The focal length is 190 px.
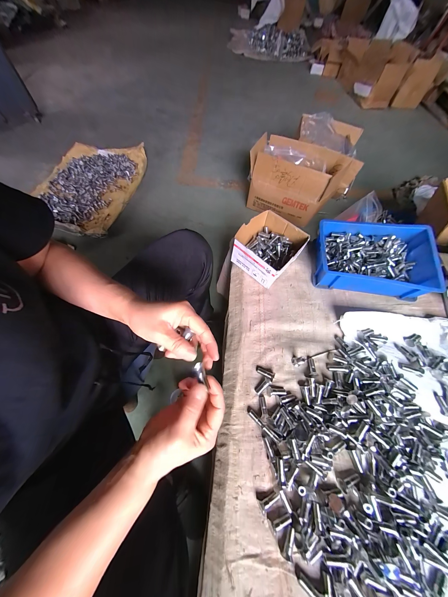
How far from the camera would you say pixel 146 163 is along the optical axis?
119.4 centimetres

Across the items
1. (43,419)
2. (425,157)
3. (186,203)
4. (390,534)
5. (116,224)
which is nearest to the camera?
(43,419)

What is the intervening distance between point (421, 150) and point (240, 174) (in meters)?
1.303

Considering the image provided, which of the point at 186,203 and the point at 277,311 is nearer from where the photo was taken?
the point at 277,311

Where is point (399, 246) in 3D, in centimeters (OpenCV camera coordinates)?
(44.9, -13.5, 49.0)

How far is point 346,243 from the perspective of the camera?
0.503m

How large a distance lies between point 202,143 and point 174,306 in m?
1.544

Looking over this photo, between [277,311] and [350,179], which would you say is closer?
[277,311]

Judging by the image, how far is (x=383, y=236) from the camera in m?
0.492

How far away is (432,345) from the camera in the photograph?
17.42 inches

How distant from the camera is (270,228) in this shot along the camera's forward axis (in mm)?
525

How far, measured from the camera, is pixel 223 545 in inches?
11.44

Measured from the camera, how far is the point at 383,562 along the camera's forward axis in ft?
0.890

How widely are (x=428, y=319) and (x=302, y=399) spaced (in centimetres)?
37.5

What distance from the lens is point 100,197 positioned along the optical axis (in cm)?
108.2

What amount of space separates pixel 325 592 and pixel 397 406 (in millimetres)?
299

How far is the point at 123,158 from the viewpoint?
4.061ft

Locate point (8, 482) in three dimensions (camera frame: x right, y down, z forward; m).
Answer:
(-0.182, 0.155, 0.161)

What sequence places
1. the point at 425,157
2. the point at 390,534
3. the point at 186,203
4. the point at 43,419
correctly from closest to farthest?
the point at 43,419 → the point at 390,534 → the point at 186,203 → the point at 425,157

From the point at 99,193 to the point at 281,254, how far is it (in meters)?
1.163

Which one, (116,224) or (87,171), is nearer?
(116,224)

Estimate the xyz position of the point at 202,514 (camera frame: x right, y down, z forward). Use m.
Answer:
(-0.055, 0.547, 0.483)

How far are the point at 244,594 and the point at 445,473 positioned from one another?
1.247 ft
